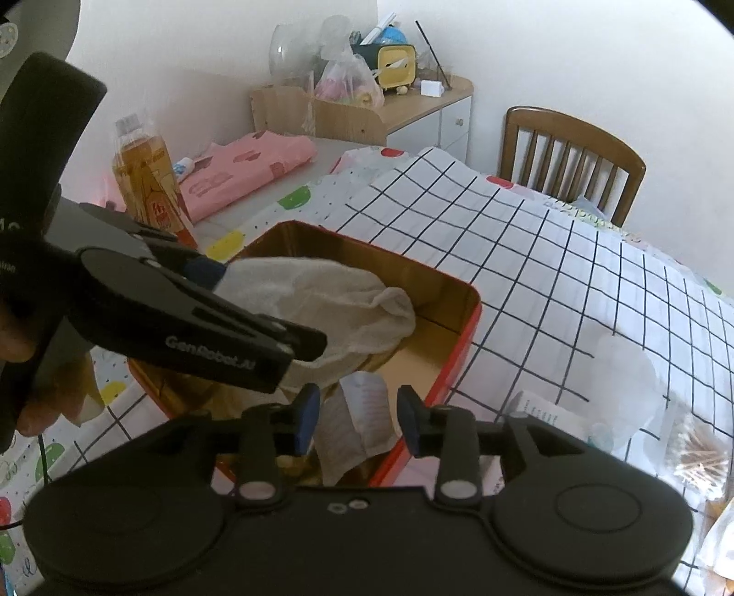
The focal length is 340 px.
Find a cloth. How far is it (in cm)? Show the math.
Location: (365, 317)
Endpoints: (285, 258), (360, 364)
Size in pixels = √((360 − 285)² + (364 − 258)²) = 130 px
True size ≈ 9.1 cm
Depth = focal length × true size ÷ size in pixels = 340 × 9.1 ÷ 130 = 23.8 cm
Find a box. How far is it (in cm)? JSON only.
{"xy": [429, 359], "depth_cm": 25.9}
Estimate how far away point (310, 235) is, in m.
0.285
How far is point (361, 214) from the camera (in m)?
0.385
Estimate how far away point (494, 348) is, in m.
0.263
